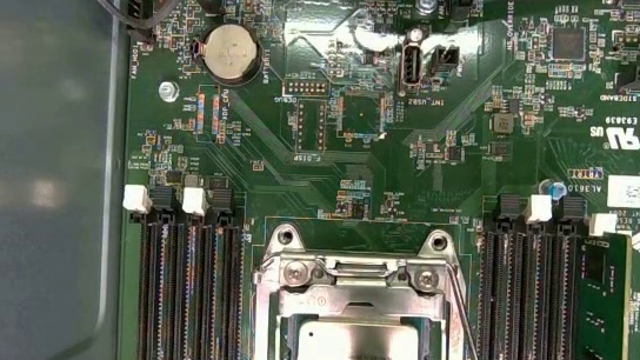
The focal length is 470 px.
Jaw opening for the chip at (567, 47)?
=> 0.011 metres.
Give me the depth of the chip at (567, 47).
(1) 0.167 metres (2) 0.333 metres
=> (1) 0.167 metres
